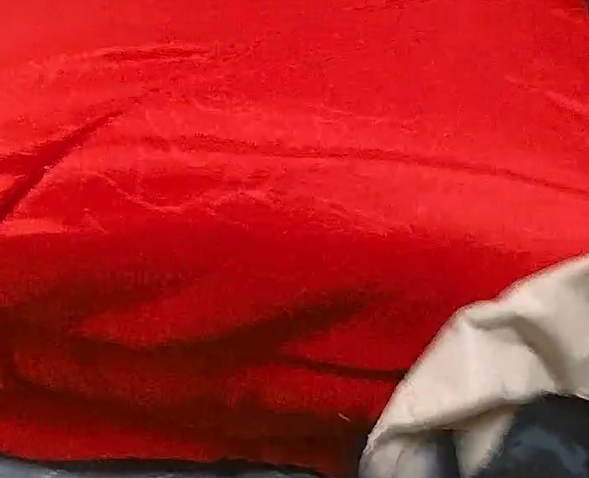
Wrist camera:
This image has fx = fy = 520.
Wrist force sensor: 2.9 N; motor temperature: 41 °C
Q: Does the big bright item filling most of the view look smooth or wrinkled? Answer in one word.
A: Wrinkled
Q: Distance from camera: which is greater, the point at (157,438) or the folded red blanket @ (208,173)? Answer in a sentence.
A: When the point at (157,438) and the folded red blanket @ (208,173) are compared by camera distance, the farther is the point at (157,438).
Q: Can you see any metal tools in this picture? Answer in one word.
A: No
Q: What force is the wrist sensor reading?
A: The wrist force sensor reads 2.9 N.
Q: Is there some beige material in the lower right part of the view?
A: Yes, there is beige material in the lower right.
